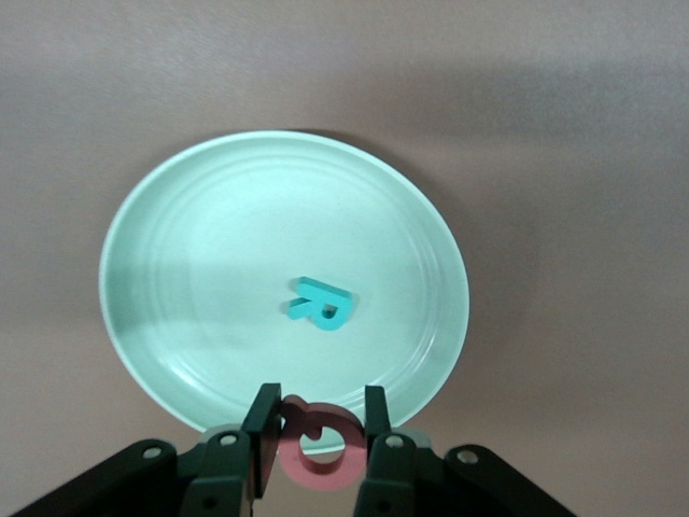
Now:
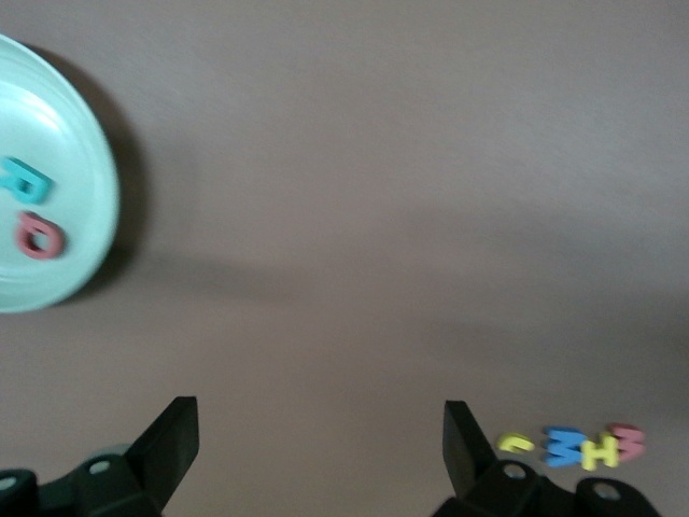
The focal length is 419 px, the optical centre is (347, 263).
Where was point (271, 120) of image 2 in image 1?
[646, 171]
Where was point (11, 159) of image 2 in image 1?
[304, 282]
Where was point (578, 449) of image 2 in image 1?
out of view
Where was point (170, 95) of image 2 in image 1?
[509, 161]
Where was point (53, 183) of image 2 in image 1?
[355, 296]
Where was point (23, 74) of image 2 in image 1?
[321, 173]
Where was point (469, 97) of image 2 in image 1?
out of view
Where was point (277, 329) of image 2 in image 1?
[616, 409]
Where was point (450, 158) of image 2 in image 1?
out of view
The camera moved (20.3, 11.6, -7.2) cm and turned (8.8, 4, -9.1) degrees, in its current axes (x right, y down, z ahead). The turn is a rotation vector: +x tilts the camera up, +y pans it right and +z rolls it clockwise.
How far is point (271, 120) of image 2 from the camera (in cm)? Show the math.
Match in image 1: (646, 171)
Lens distortion: small
With the camera's turn undone = (646, 171) rotated by (-8.8, -4, 9.1) degrees = (606, 282)
Parallax in x = 606 - 271 = 335 px
Pixels from centre = 606 - 347 = 259 px
Depth = (focal length · move right - pixels from centre · move ahead) / parallax = (419 · 20.3 - 259 · (-7.2)) / 335 = (8505.7 - (-1864.8)) / 335 = 10370.5 / 335 = 31.0 cm
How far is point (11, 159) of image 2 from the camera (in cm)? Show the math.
Match in image 1: (304, 282)
Lens distortion: small
With the camera's turn undone = (304, 282) rotated by (-8.8, -4, 9.1) degrees = (265, 338)
Parallax in x = 265 - 11 = 254 px
Pixels from centre = 265 - 347 = -82 px
Depth = (focal length · move right - pixels from centre · move ahead) / parallax = (419 · 20.3 - (-82) · (-7.2)) / 254 = (8505.7 - 590.4) / 254 = 7915.3 / 254 = 31.2 cm
